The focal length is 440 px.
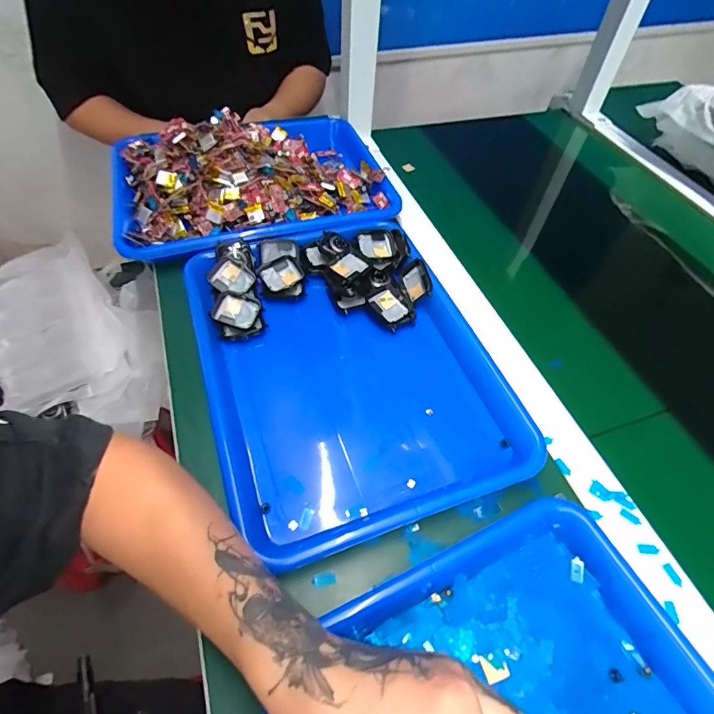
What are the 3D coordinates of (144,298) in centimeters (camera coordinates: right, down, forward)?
(-35.4, -9.7, 72.5)

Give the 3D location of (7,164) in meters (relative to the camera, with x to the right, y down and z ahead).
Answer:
(-0.788, -0.434, 0.982)

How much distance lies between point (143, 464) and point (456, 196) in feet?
2.608

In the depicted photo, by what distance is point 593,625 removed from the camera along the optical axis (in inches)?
11.74

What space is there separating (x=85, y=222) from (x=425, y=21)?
1027 millimetres

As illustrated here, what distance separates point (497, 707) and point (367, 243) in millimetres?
408

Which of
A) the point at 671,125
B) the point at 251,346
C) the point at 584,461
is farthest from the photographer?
the point at 671,125

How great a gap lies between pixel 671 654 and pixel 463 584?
5.23 inches

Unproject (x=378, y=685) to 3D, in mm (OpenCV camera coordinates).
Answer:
(9, 144, 191)

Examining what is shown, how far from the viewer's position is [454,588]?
12.02 inches

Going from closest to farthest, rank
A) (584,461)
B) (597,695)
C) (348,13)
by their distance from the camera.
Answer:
1. (597,695)
2. (584,461)
3. (348,13)

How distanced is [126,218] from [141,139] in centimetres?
12.4

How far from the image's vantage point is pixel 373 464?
0.368 m

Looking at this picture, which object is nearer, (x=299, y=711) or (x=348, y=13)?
(x=299, y=711)

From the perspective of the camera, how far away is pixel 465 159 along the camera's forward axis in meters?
0.822

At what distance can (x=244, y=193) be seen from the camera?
51.0 cm

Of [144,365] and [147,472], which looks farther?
[144,365]

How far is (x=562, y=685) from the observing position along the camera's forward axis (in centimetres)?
27.5

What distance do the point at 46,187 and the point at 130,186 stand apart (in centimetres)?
67.8

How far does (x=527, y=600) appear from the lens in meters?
0.304

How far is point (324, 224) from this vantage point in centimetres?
50.2

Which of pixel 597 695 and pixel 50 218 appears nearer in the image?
pixel 597 695

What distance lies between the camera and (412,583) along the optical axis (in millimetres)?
290
